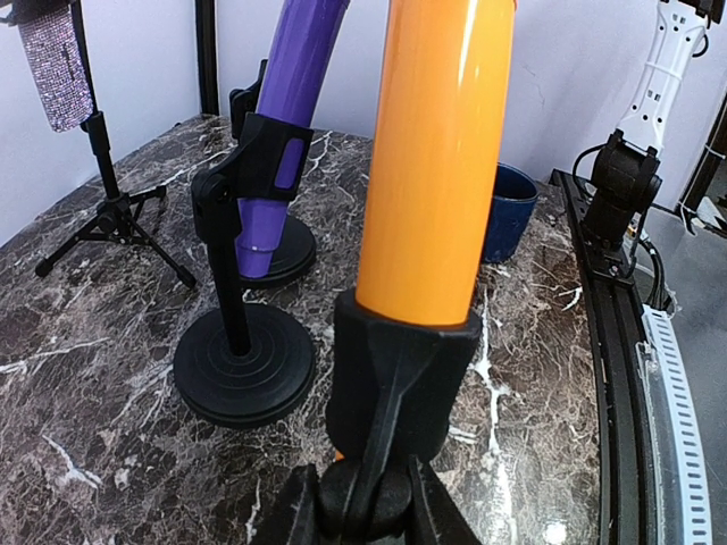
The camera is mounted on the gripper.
[INFO] pixel (116, 462) vs pixel (400, 303) nearer: Pixel (400, 303).
[INFO] farther from viewpoint pixel (127, 429) vs the clip at (398, 375): Pixel (127, 429).
[INFO] nearest pick (pixel (232, 161), pixel (134, 184)): Pixel (232, 161).
[INFO] nearer of pixel (149, 89) and pixel (182, 94): Pixel (149, 89).
